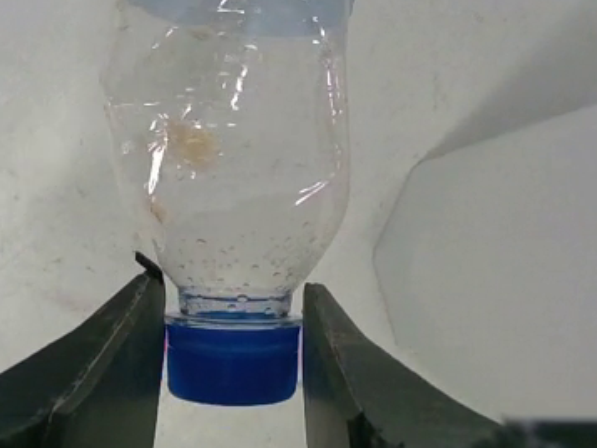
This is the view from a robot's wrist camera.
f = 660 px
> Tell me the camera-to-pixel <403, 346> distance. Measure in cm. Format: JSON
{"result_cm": 38.1}
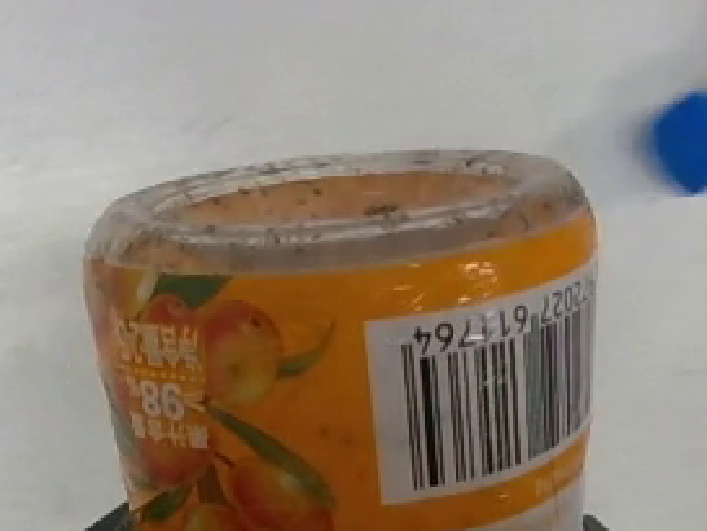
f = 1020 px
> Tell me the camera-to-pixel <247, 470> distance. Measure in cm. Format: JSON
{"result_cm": 10.5}
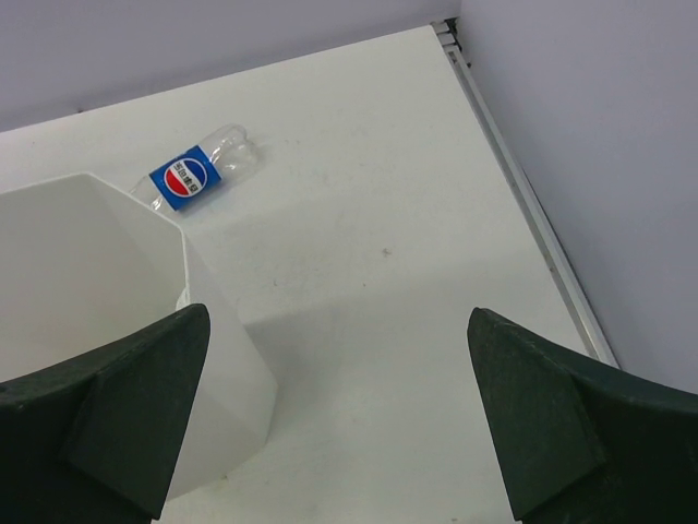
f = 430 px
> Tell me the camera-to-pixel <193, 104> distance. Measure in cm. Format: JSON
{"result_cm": 67.7}
